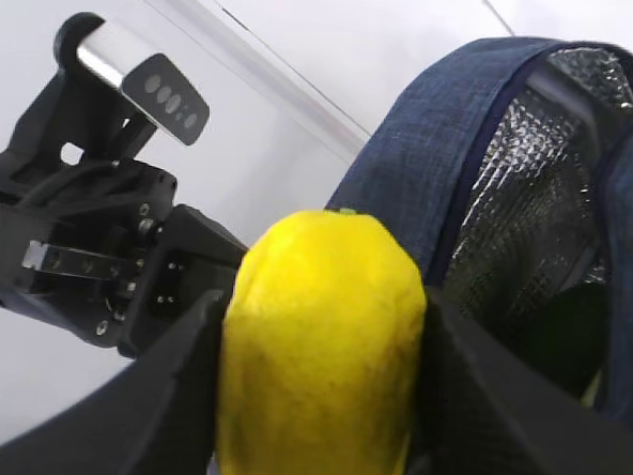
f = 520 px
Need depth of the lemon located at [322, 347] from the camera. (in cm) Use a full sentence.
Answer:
The lemon located at [322, 347] has a depth from the camera of 9.6cm.
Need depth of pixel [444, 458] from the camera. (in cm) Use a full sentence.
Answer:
Pixel [444, 458] has a depth from the camera of 9.9cm.
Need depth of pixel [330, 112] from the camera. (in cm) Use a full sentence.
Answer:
Pixel [330, 112] has a depth from the camera of 86.5cm.
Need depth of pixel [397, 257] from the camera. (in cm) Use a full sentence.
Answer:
Pixel [397, 257] has a depth from the camera of 10.9cm.
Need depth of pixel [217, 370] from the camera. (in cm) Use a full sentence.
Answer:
Pixel [217, 370] has a depth from the camera of 10.6cm.
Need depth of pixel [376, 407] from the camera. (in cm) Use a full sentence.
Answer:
Pixel [376, 407] has a depth from the camera of 9.9cm.
